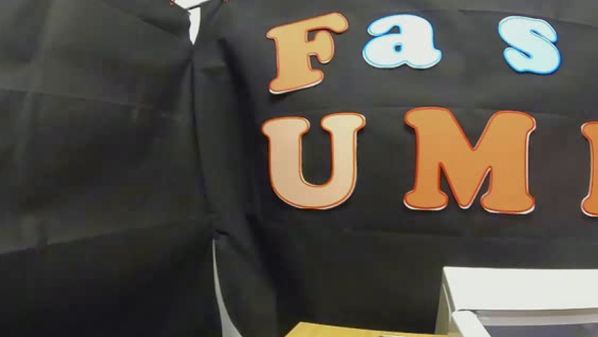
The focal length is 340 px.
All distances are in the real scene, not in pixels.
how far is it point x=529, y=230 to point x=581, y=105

I get 46.3 cm.

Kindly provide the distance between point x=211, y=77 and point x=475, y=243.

Approximately 107.4 cm.

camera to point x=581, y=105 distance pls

I'd say 72.0 cm.

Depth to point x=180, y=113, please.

Approximately 110.0 cm.

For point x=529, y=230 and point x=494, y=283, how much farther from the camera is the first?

26.3 cm.

